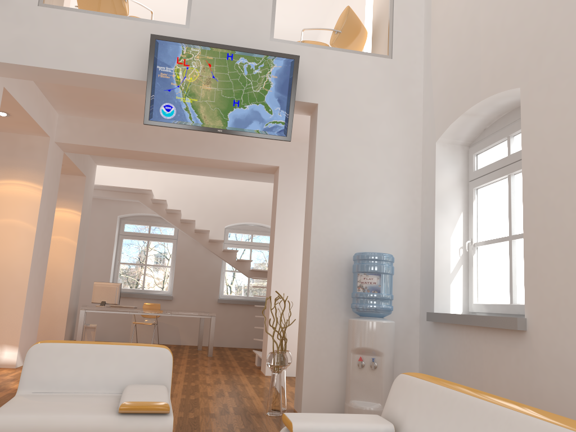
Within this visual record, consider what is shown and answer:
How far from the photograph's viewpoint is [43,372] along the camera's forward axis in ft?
10.2

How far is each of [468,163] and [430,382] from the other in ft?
9.48

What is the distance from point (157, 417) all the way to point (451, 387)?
1.55 metres

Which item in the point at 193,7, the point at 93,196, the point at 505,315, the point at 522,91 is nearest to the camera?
the point at 522,91

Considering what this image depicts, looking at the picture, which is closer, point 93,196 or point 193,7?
point 193,7

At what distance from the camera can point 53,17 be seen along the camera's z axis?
184 inches

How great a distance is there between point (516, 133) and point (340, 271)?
77.0 inches

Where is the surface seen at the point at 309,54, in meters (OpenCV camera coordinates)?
(0.22, -1.65, 5.09)

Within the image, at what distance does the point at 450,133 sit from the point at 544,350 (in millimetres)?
2280

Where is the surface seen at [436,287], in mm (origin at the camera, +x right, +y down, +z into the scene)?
(1367, 656, 4601)

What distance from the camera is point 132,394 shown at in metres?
2.84

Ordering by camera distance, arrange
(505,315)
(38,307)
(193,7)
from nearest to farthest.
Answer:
(505,315)
(193,7)
(38,307)

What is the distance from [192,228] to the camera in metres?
10.3

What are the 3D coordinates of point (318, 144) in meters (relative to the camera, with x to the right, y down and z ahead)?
(0.30, -0.71, 4.95)

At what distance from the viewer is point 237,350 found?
10.2m

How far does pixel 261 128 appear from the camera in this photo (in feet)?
15.7

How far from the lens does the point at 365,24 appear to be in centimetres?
528

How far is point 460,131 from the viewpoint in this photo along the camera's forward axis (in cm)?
467

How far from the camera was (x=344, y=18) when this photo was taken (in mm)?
5246

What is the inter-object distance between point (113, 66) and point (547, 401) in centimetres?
443

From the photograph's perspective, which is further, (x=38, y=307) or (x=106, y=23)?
(x=38, y=307)

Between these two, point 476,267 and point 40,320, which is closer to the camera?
point 476,267

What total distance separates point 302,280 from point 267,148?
2973mm
